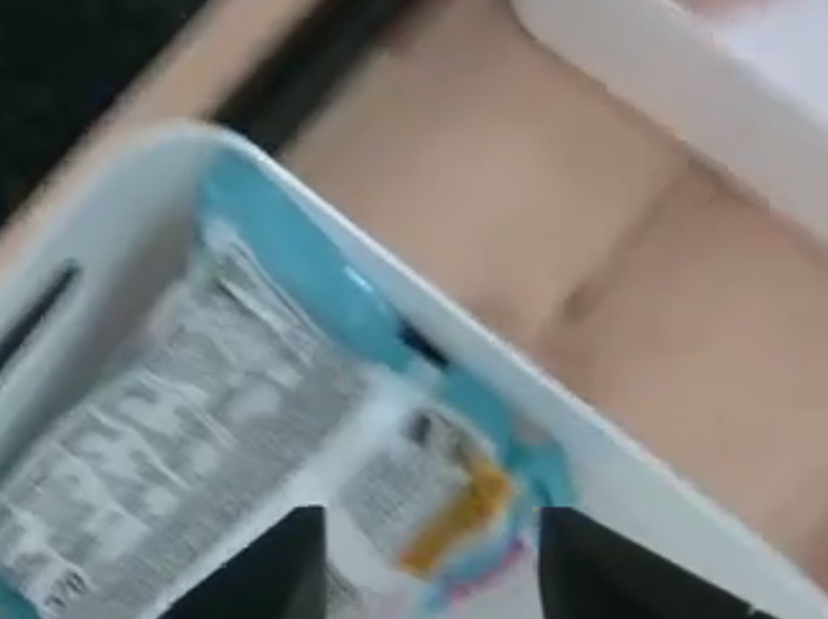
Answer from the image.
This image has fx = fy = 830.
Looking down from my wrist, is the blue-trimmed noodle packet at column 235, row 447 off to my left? yes
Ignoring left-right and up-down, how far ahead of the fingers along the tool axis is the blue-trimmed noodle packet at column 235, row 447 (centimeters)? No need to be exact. approximately 8 cm
